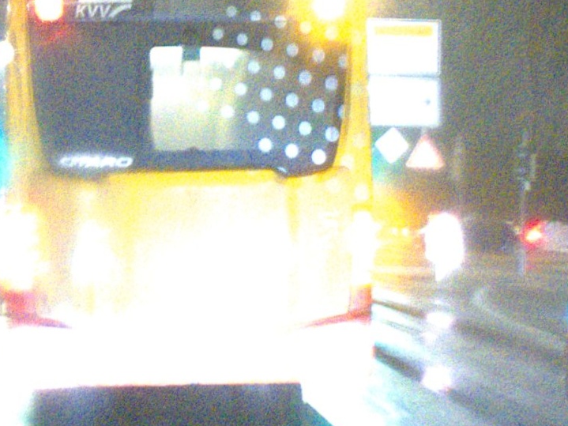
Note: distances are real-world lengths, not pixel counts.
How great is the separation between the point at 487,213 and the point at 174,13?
17747mm

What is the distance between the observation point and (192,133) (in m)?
8.08

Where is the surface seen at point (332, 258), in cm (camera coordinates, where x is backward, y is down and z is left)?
(-823, 28, -31)

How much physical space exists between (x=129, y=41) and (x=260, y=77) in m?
0.86

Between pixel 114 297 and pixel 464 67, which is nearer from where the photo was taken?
pixel 114 297

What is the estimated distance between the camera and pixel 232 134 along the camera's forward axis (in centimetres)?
813

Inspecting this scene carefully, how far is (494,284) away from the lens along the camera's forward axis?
25.7 metres

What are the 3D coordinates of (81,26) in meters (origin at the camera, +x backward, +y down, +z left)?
(-7.99, -1.12, 1.28)

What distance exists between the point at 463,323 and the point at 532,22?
8.70 meters

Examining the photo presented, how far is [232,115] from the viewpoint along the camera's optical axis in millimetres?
8130

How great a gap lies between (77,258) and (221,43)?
1603 mm

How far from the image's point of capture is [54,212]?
796 centimetres

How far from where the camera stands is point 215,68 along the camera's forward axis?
809 centimetres

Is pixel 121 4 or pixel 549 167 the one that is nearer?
pixel 121 4

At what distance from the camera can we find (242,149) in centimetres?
813

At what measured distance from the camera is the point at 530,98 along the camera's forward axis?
25005mm

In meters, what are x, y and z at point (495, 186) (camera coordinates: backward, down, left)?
(-25.11, -0.48, -4.07)

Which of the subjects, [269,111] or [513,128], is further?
[513,128]

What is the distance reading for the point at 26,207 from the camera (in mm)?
7961

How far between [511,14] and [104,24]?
24.1 m

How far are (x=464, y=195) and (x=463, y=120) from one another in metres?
6.36
